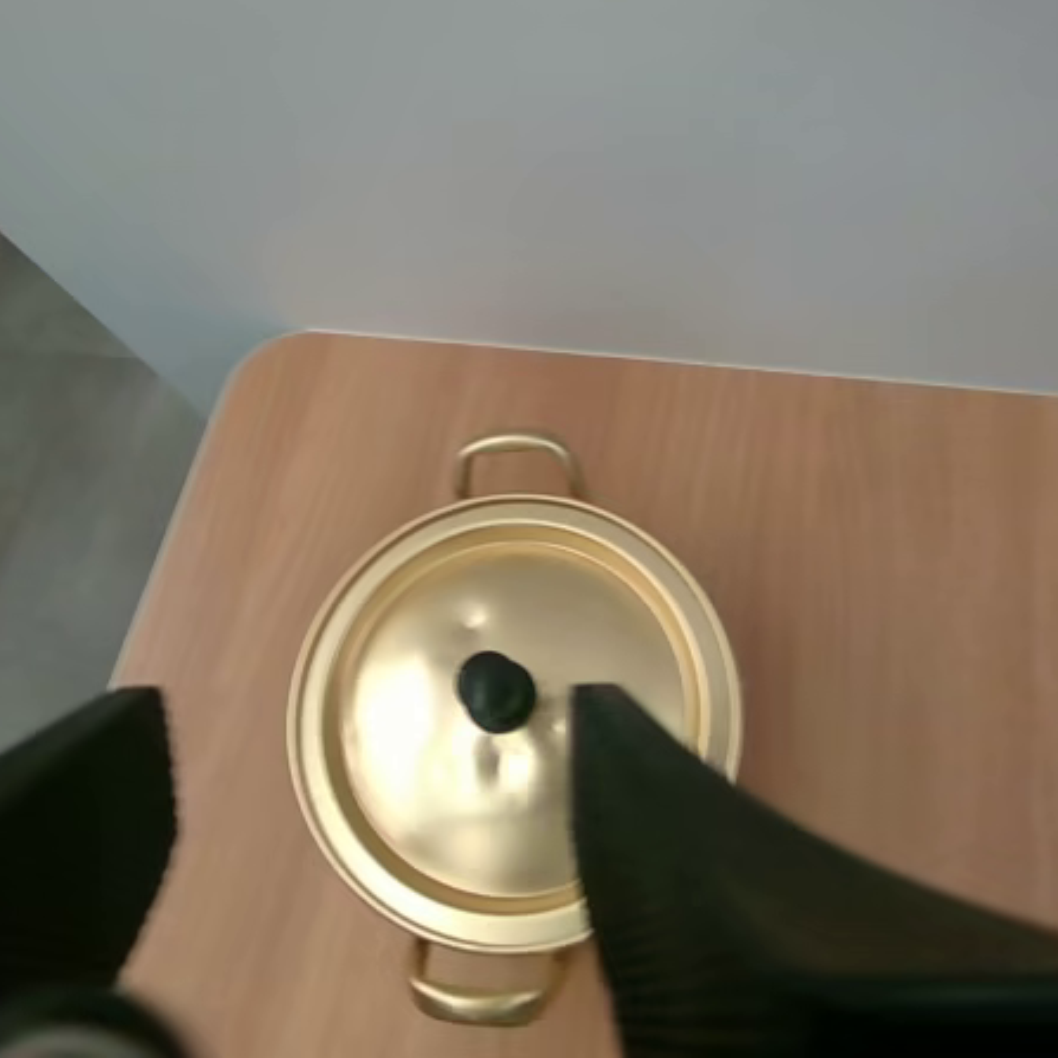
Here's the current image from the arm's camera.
Input: How far is the black knob from me, looking through this camera?
Output: 32.3 cm from the camera.
Input: I'd like to know the width of the black knob.
Output: It measures about 2.8 cm.
